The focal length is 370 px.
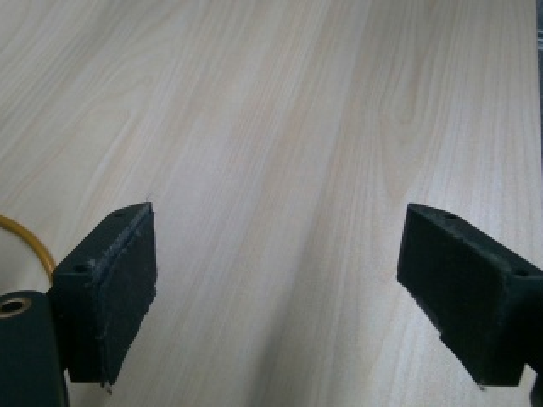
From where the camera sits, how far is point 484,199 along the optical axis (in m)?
0.19

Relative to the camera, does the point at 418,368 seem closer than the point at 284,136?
Yes

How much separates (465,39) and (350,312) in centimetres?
19.7

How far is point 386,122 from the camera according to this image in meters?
0.21

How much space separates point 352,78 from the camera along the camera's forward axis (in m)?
0.23

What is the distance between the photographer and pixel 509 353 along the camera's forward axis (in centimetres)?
7.5

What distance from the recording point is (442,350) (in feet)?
0.51

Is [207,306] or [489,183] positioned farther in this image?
[489,183]

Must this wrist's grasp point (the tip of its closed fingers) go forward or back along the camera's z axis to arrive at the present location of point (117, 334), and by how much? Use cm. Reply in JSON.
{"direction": "back", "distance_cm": 3.9}

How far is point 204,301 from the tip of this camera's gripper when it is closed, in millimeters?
73

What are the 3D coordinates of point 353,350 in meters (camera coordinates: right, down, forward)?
(0.034, 0.061, 0.156)

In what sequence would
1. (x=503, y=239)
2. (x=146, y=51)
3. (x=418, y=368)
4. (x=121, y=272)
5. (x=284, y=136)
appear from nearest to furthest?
(x=121, y=272), (x=418, y=368), (x=503, y=239), (x=284, y=136), (x=146, y=51)

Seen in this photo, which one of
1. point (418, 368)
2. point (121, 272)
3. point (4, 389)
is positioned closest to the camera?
point (4, 389)

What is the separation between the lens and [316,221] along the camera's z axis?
18.4 centimetres

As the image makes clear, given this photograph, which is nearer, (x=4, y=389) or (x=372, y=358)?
(x=4, y=389)

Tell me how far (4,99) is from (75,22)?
81 mm

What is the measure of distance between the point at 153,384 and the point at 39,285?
0.07 meters

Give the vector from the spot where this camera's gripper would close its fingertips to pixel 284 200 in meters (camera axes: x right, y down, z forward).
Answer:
(0.004, -0.008, 0.077)

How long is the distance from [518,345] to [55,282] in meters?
0.09

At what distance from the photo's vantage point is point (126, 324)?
0.258 feet

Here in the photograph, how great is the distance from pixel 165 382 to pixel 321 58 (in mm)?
205

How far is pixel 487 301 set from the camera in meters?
0.07

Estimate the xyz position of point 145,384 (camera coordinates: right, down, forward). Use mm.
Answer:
(-53, 75, 149)

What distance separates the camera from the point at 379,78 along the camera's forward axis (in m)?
0.23

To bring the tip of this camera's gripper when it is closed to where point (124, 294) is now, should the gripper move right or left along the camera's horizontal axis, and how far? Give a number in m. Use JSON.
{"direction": "left", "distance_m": 0.034}

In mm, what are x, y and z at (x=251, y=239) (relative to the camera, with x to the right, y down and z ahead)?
(-10, 18, 180)
